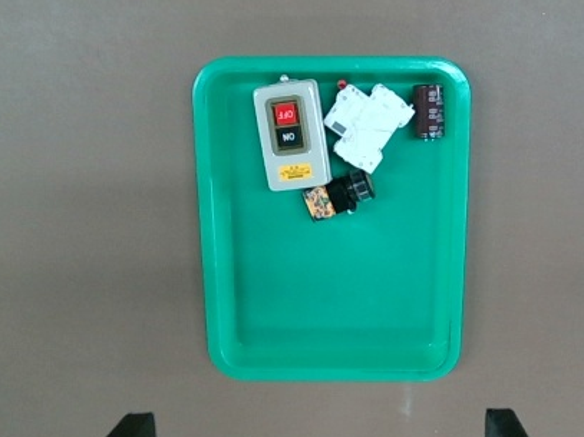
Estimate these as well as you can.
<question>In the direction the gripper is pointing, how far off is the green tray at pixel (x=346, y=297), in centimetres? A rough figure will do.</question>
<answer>About 43 centimetres.</answer>
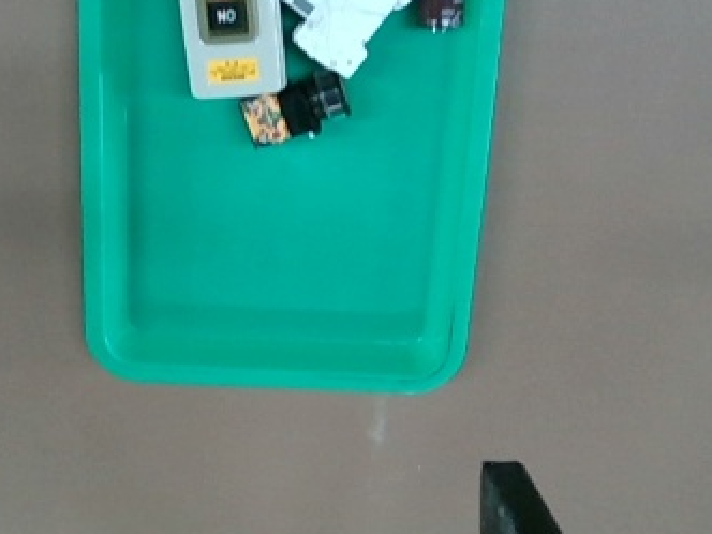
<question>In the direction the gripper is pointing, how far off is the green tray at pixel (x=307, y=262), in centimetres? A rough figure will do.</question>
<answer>About 42 centimetres.</answer>
